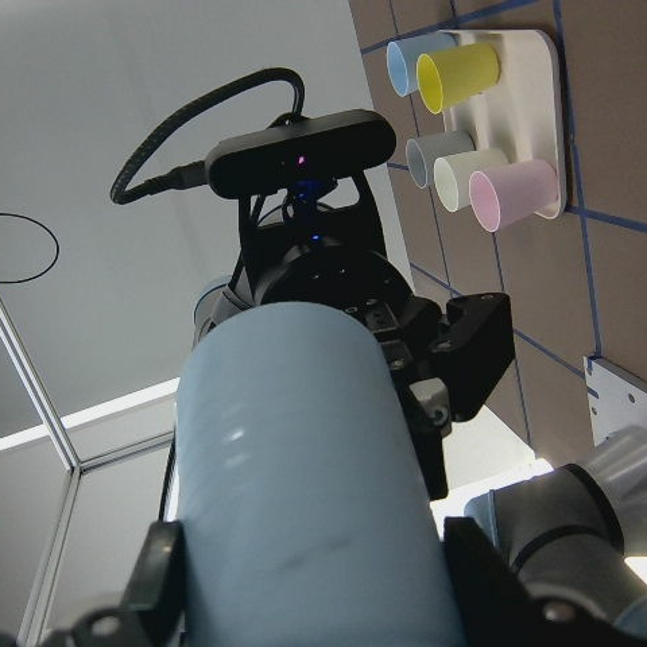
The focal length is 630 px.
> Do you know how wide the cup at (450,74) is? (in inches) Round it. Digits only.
3
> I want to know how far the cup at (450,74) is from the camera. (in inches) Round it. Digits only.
31
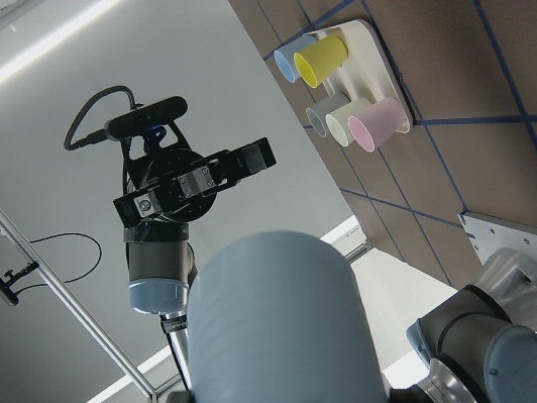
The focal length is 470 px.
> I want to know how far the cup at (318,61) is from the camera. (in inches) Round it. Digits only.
35
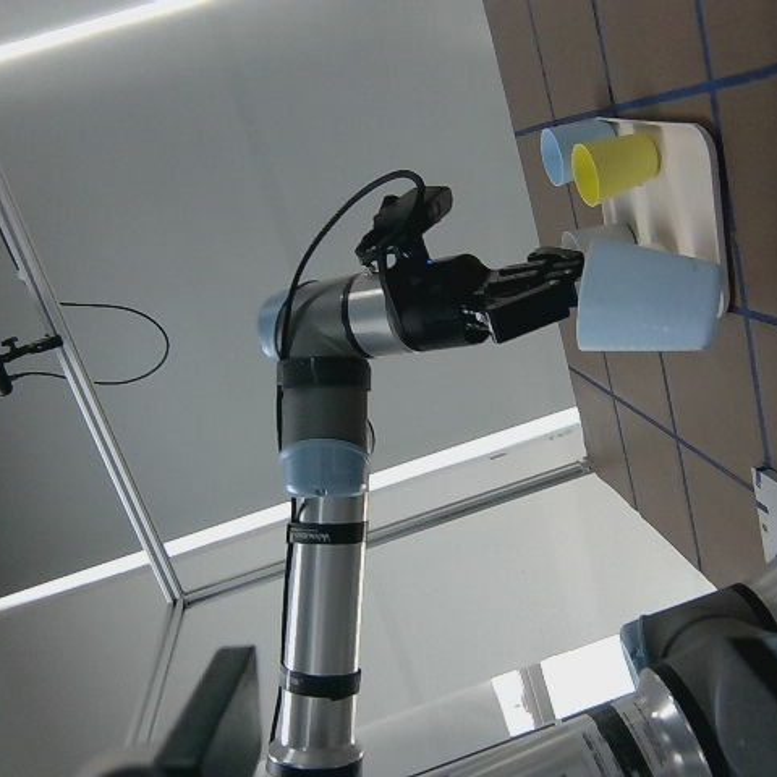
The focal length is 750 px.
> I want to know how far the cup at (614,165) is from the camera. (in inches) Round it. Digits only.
35
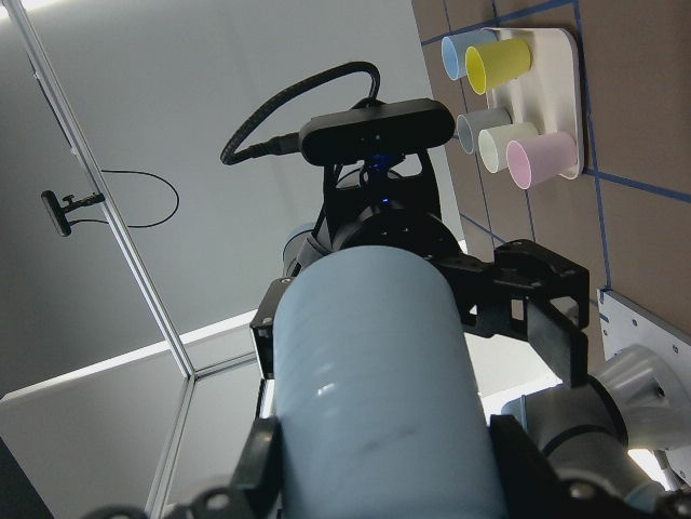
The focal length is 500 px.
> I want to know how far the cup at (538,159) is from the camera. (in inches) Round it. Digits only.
29
